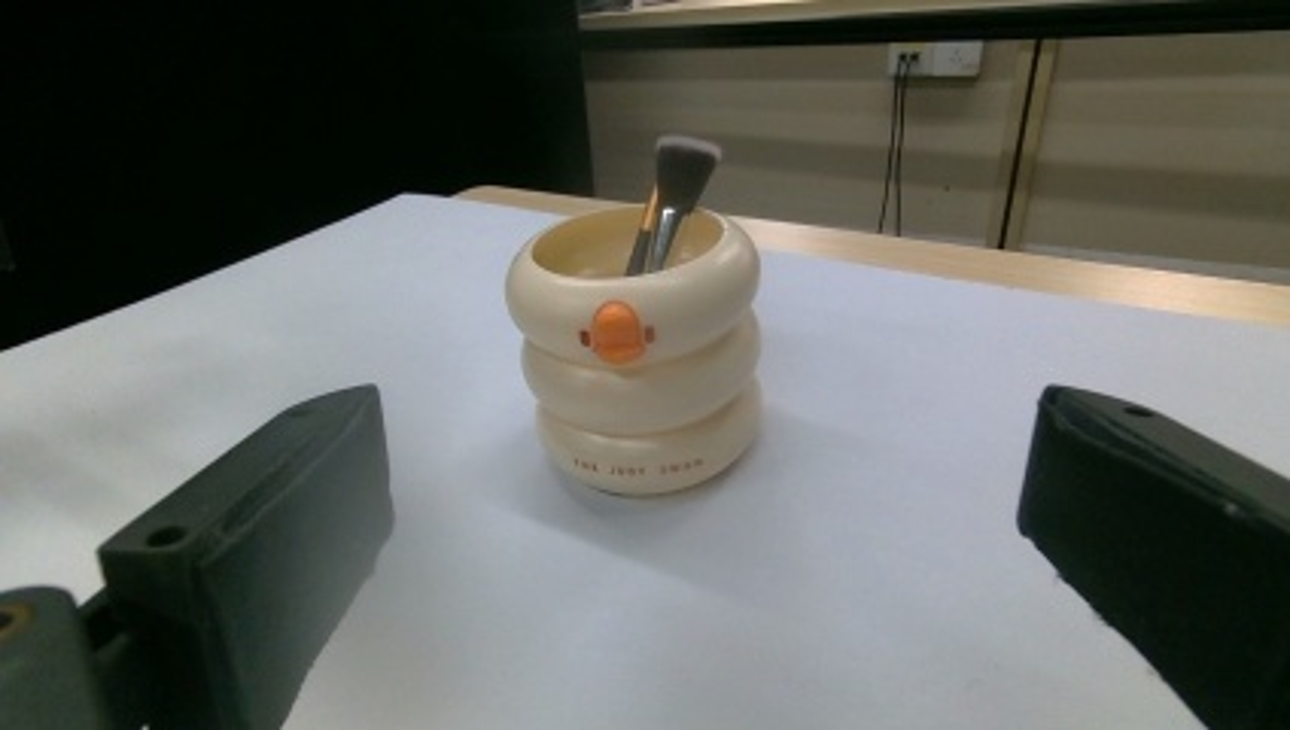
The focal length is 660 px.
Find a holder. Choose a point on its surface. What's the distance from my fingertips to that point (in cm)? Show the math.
Where the fingertips would meet: pixel (696, 401), depth ≈ 11.2 cm
Holder: pixel (634, 354), depth ≈ 23.0 cm
Forward = object depth - fingertip depth = 23.0 - 11.2 = 11.8 cm
Right of the fingertips ≈ -1.2 cm
Down from the fingertips ≈ -0.9 cm
Total distance = √(forward² + right² + down²) = √(11.8² + (-1.2)² + (-0.9)²) = 11.9 cm
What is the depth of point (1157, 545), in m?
0.069
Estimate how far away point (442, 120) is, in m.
1.538
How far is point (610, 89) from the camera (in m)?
1.755
